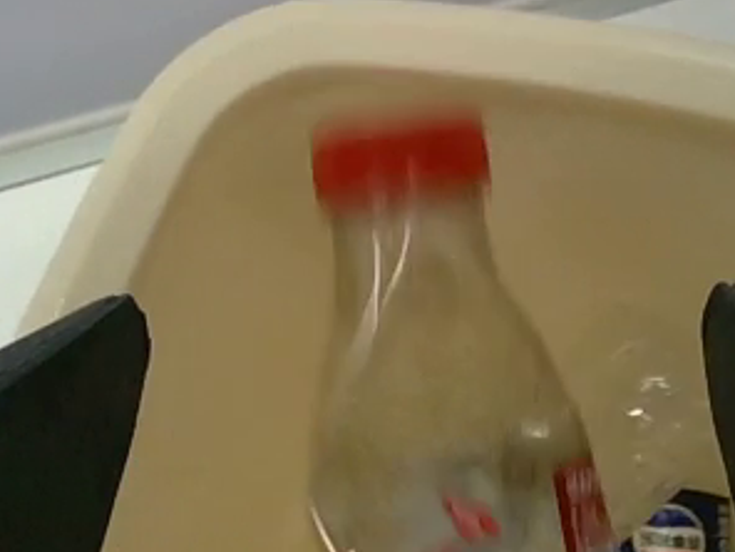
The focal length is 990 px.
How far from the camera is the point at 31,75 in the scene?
0.523 m

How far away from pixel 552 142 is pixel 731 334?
13.0 cm

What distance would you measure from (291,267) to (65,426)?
0.165 m

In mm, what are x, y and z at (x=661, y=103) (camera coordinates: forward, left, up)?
(228, -71, 41)

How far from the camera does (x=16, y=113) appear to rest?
55.0cm

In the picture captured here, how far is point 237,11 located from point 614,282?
282 millimetres

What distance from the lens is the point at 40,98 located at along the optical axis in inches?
21.39

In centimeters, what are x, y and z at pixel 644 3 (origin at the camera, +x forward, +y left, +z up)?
(54.0, -15.8, 15.5)

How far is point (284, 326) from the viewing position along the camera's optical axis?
29.8cm

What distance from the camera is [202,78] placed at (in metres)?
0.239

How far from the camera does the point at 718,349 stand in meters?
0.139

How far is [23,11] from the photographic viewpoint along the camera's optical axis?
0.478 metres

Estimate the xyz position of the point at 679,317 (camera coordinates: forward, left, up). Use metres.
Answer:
(0.313, -0.101, -0.013)

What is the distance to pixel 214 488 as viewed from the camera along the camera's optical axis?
0.924 ft

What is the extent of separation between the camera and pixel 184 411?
0.259 m
